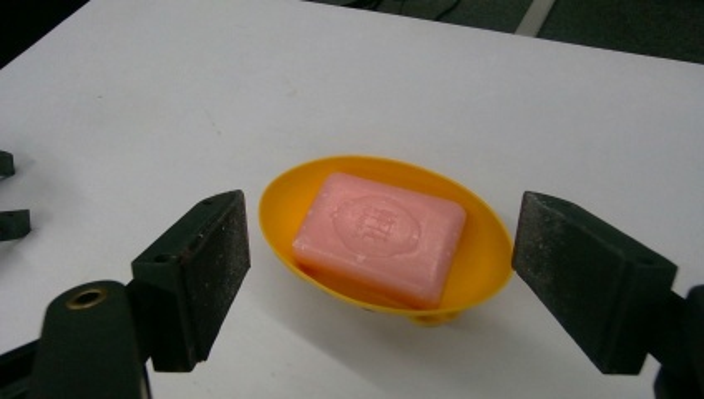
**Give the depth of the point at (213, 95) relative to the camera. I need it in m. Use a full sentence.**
From the lens, the point at (213, 95) is about 0.332 meters away.

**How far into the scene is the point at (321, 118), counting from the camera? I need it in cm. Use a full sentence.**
The z-distance from the camera to the point at (321, 118) is 29.3 centimeters.

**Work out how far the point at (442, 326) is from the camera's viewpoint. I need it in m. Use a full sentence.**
The point at (442, 326) appears at a camera distance of 0.198 meters.

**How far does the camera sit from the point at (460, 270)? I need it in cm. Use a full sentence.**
The distance between the lens and the point at (460, 270) is 17.1 centimeters.

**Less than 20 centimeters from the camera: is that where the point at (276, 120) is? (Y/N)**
N

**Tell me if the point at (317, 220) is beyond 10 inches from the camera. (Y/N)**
N

